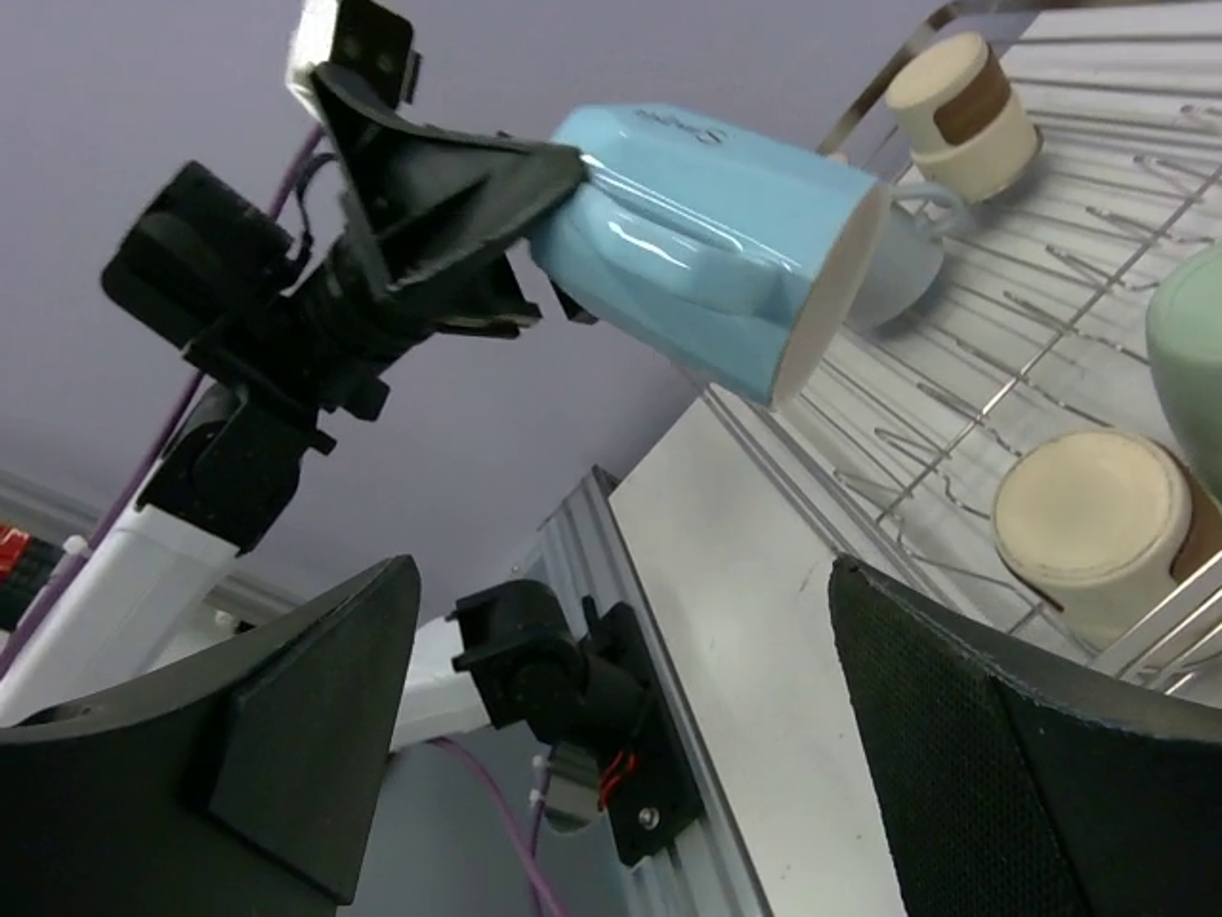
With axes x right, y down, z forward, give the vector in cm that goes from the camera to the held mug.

2.4, -6.8, 22.3

